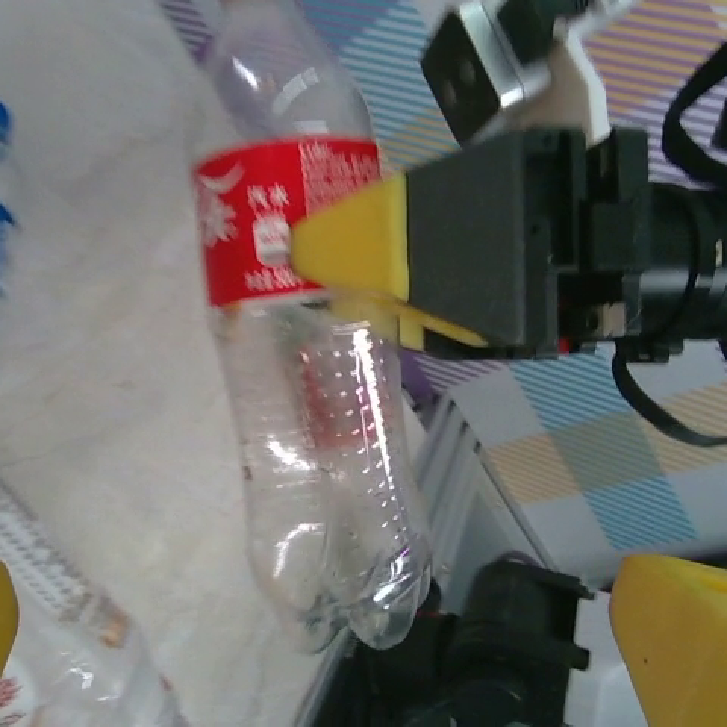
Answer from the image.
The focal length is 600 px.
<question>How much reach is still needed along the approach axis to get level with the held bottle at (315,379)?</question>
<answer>9.8 centimetres</answer>
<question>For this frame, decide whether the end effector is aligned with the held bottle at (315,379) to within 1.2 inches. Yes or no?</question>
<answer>yes</answer>
